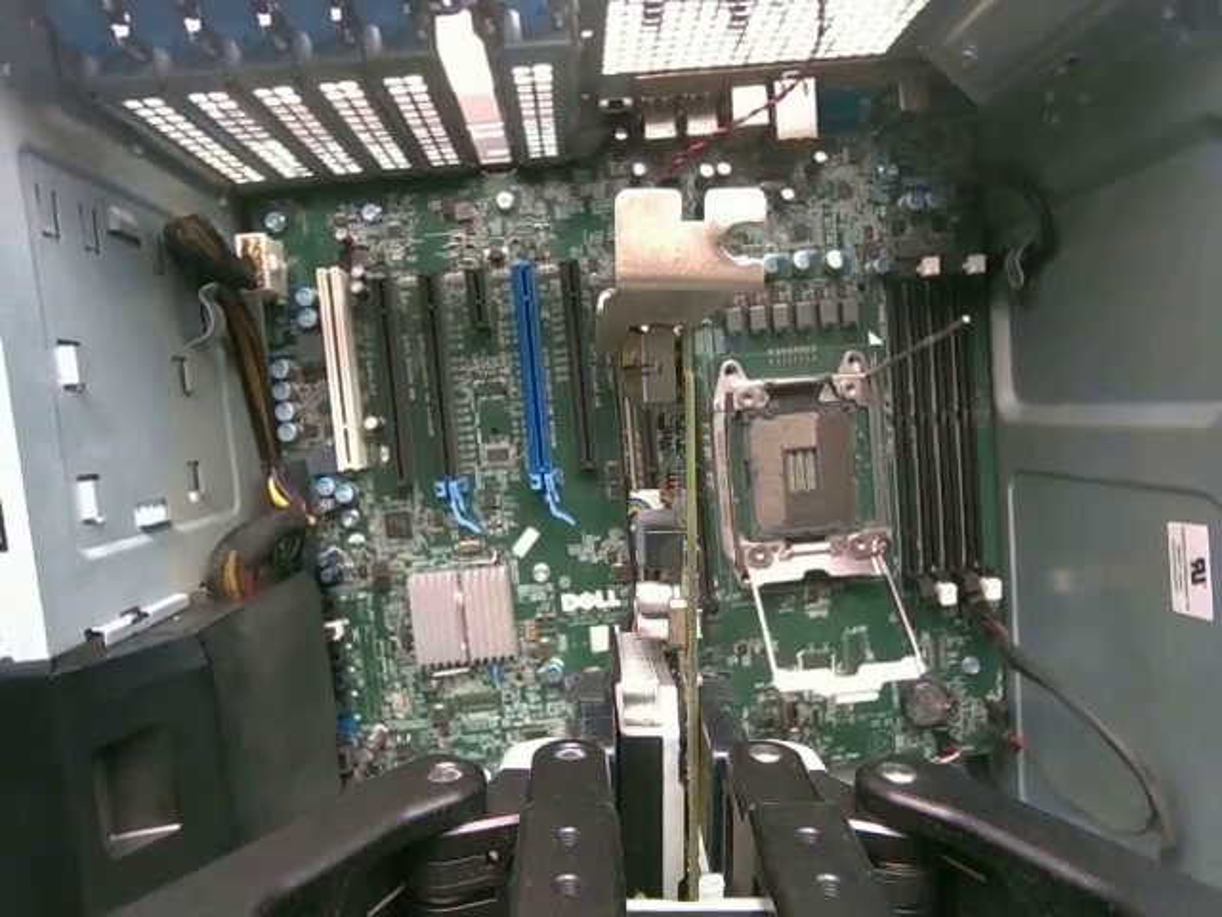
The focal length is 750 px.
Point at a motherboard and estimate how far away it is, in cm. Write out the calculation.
Pixel: (493, 459)
Endpoints: (311, 493), (990, 414)
Size in the image = √((990 - 311)² + (493 - 414)²) = 684 px
True size ≈ 30.7 cm
Distance from the camera = focal length × true size / size in the image = 750 × 30.7 / 684 = 33.7 cm
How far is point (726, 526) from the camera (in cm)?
34.0
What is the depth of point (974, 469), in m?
0.341
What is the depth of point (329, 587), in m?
0.336
